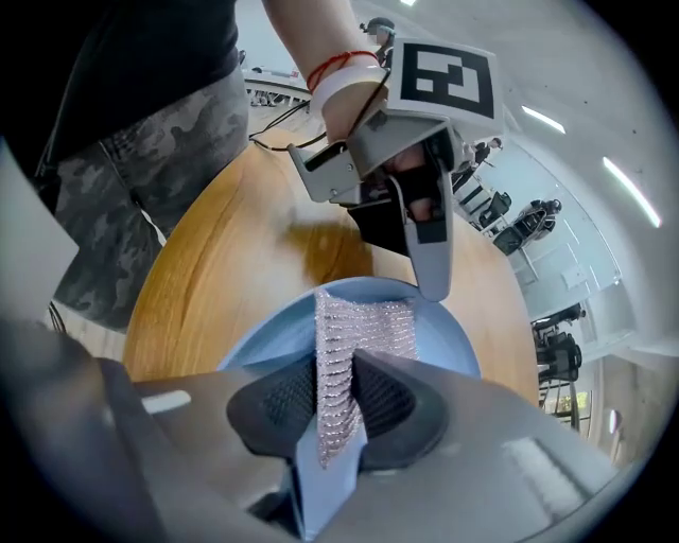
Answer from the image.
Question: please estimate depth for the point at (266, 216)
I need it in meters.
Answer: 0.150m

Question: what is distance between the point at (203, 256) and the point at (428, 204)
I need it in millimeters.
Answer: 176mm

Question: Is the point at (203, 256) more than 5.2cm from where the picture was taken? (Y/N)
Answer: Y

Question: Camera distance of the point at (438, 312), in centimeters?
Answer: 14.4cm

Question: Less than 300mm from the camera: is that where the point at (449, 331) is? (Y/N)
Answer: Y

